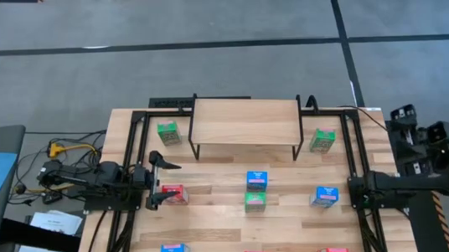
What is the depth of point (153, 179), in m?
0.844
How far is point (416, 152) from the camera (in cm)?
59.1
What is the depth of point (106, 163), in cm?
77.9
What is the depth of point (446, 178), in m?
0.873
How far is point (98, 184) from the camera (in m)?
0.834
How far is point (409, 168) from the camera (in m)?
0.628
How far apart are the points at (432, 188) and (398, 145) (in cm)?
44.0
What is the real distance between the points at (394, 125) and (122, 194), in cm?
83.7
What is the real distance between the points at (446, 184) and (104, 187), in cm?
108.6
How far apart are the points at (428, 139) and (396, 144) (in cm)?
10.3
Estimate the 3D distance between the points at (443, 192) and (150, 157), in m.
0.967
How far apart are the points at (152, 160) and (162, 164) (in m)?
0.033
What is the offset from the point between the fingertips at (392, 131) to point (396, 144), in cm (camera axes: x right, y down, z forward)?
0.3, 2.8, -1.1
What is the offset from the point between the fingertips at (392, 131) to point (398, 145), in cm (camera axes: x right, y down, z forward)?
0.7, 3.0, -1.0
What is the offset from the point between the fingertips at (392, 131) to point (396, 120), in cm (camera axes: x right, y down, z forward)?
1.8, -2.6, 1.5
